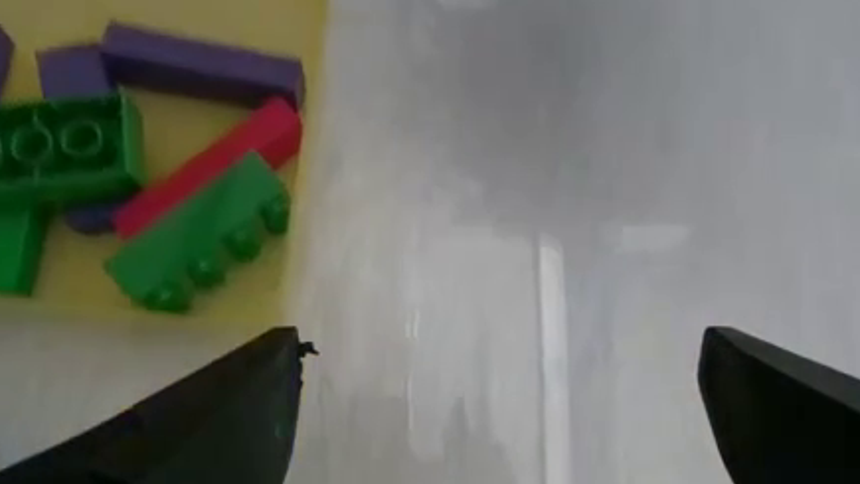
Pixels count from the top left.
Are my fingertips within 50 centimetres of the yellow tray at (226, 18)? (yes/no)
Yes
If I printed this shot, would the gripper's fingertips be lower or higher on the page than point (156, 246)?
Lower
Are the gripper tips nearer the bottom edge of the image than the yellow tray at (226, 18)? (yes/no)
Yes
